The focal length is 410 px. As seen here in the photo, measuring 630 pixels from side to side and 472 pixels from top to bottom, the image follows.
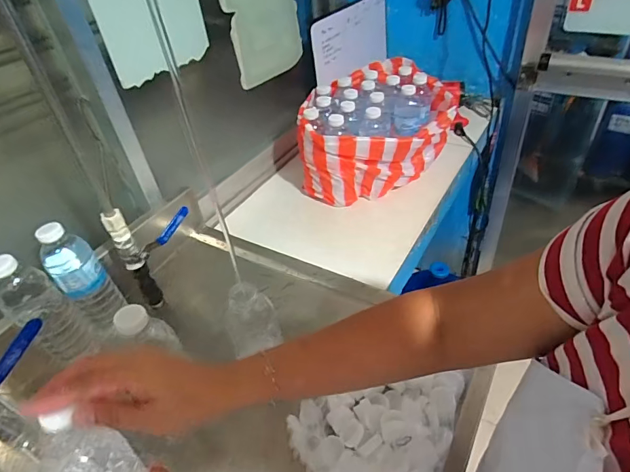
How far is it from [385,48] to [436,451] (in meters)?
1.18

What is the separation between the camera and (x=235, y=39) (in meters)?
0.86

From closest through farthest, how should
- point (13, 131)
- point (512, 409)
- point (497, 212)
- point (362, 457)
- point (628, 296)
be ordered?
point (628, 296), point (512, 409), point (362, 457), point (13, 131), point (497, 212)

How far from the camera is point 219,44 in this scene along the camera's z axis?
3.763 ft

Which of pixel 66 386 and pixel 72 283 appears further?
pixel 72 283

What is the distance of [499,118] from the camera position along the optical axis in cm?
125.7

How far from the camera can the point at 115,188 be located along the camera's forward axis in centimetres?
77.2

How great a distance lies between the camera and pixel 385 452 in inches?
18.62

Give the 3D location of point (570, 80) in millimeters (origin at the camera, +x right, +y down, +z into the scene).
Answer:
(670, -409, 1046)

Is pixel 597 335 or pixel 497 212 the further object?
pixel 497 212

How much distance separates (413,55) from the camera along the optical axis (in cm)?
127.9

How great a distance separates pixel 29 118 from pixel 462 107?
106.5 centimetres

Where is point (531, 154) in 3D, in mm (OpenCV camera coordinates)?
(1062, -397, 1963)

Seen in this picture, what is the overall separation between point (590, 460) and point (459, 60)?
3.977ft

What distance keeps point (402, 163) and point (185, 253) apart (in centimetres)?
48.4

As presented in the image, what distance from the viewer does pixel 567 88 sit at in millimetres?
1066

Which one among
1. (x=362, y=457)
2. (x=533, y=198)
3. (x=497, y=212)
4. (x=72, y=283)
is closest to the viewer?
(x=362, y=457)

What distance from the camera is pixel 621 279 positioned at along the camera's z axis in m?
0.24

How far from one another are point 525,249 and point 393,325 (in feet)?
5.52

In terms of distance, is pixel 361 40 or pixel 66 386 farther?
pixel 361 40

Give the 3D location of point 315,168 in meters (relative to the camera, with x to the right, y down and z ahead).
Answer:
(0.002, -0.146, 0.888)

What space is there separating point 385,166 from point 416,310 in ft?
1.72

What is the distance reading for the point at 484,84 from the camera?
48.24 inches
